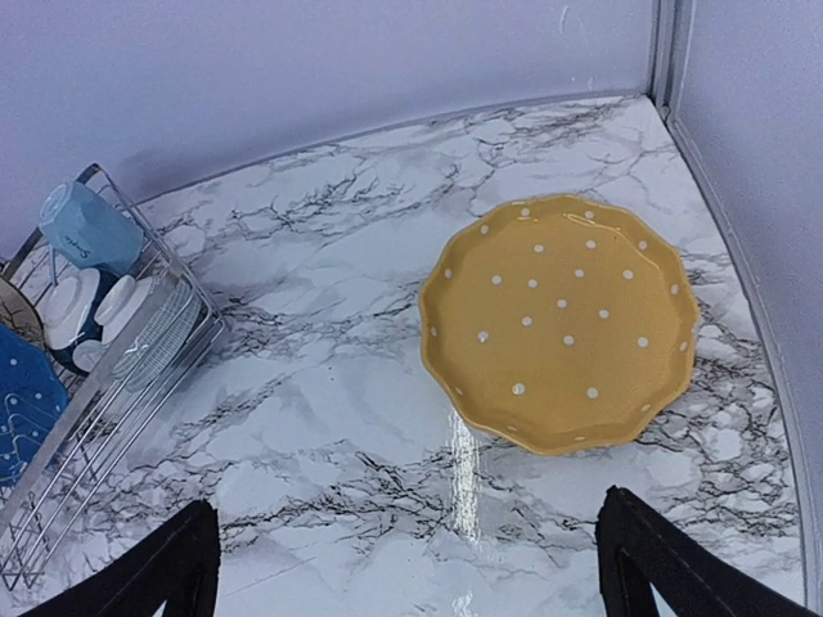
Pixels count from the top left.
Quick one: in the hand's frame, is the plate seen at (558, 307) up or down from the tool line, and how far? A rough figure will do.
down: 4cm
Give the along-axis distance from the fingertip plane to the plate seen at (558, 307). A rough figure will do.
20cm
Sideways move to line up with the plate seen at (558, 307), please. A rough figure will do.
right: 11cm
